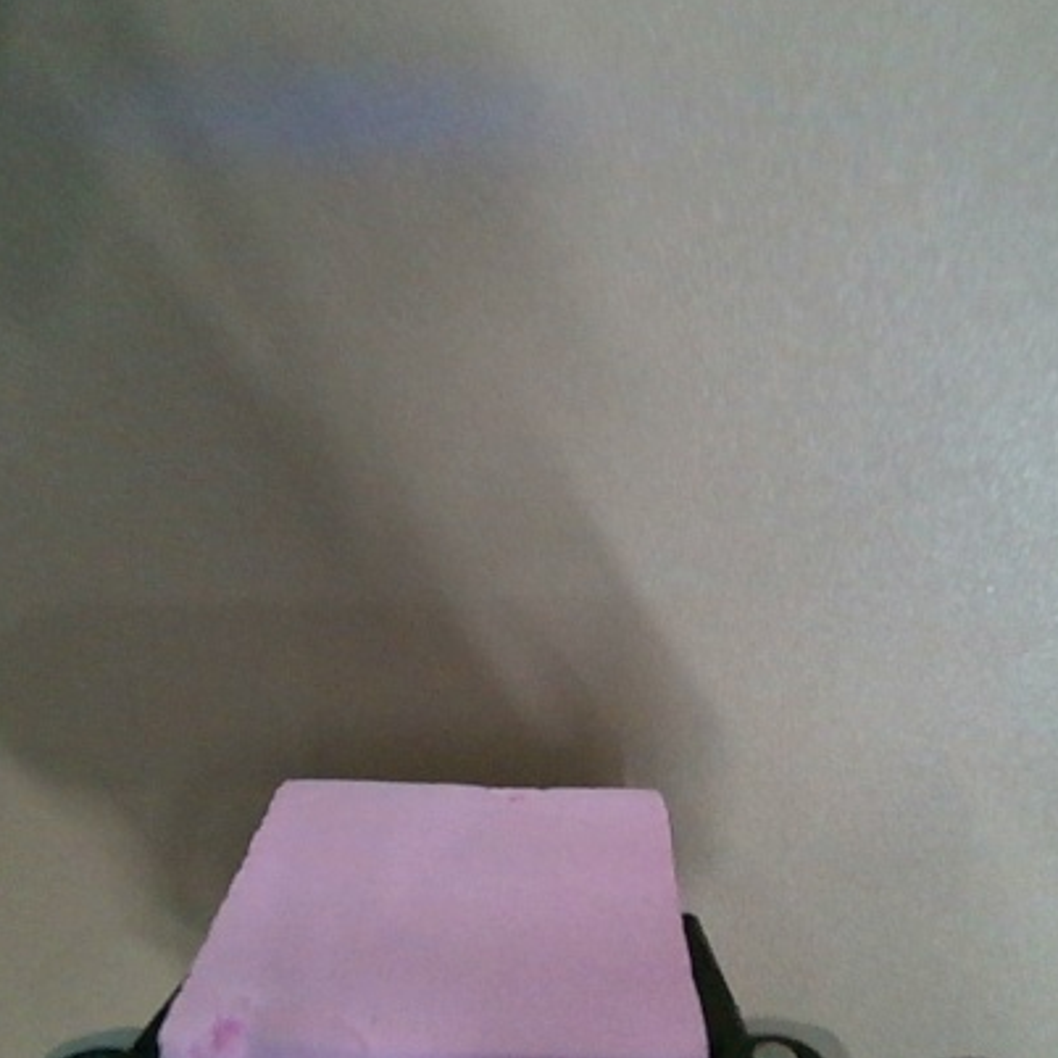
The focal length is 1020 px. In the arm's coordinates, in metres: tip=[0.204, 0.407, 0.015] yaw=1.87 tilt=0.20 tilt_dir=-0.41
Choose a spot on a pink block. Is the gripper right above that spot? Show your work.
Pink block: at (448, 922)
Where the gripper would land: (462, 953)
Gap right in the picture ≈ 0.003 m
Gap up in the picture ≈ 0.021 m
Picture right, in the arm's axes = (cos(yaw), sin(yaw)) = (cos(1.87), sin(1.87)) = (-0.295, 0.956)
Picture up, in the arm's axes = (-sin(yaw), cos(yaw)) = (-0.956, -0.295)
Move = gap right · picture right + gap up · picture up = 0.003 · (-0.295, 0.956) + 0.021 · (-0.956, -0.295) = (-0.021, -0.003) m
New position = tip + move = (0.204, 0.407) + (-0.021, -0.003) = (0.183, 0.404) m
Distance to move = √((-0.021)² + (-0.003)²) = 0.021 m
Lined up (within 0.02 m)? 0.021 ≥ 0.02, so no
